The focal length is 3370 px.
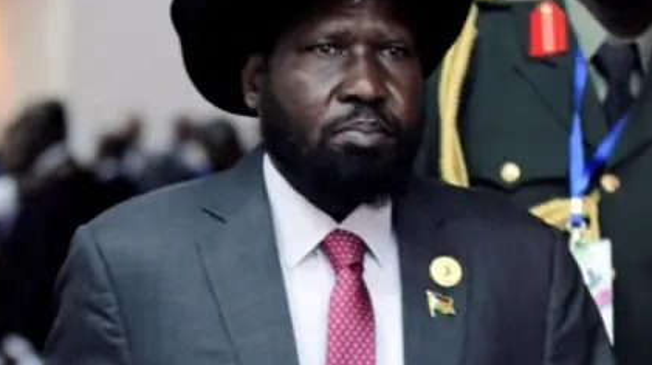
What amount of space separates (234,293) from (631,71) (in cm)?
139

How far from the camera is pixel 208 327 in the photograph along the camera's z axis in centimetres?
321

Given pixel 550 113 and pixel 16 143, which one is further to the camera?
pixel 16 143

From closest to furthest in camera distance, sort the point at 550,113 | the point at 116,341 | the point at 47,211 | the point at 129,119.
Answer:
the point at 116,341
the point at 550,113
the point at 47,211
the point at 129,119

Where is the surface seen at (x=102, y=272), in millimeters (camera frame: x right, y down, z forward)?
(-214, 87, 3227)

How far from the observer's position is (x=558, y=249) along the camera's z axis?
11.3 feet

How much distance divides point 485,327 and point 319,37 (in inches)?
12.9

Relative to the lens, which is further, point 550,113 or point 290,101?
point 550,113

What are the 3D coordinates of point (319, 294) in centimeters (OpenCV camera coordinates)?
(-1, 11, 329)

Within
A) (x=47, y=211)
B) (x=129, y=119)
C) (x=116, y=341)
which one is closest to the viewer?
(x=116, y=341)

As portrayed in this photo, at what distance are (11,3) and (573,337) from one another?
617 inches

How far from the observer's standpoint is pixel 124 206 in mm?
3353

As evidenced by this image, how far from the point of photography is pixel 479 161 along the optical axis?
446 centimetres

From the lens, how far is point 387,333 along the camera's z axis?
3.28m

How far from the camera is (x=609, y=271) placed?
427 centimetres

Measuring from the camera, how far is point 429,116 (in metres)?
4.45

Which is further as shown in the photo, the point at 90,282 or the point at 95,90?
the point at 95,90

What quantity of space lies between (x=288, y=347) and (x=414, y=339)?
14 cm

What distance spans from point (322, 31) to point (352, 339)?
0.98 ft

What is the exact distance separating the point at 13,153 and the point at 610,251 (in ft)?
18.4

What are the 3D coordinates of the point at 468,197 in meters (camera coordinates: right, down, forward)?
(0.15, 0.02, 3.55)

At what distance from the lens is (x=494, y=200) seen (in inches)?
140

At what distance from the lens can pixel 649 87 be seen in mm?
4477
